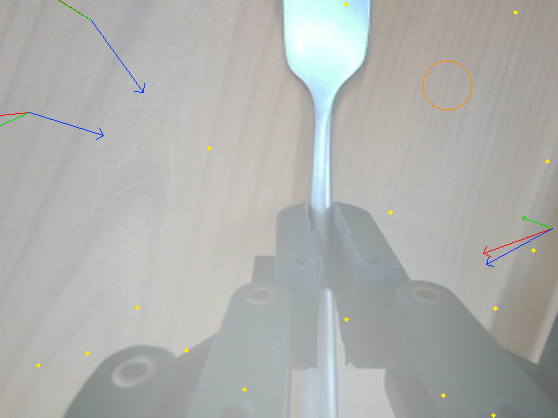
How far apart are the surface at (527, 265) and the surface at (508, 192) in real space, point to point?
1 inch.
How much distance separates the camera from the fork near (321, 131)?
4 inches.
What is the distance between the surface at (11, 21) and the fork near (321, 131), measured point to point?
4 inches.
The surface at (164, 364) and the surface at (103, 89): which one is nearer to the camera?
The surface at (164, 364).
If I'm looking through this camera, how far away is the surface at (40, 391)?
5 inches.
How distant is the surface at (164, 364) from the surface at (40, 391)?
3 inches.
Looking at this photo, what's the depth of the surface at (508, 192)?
5 inches.
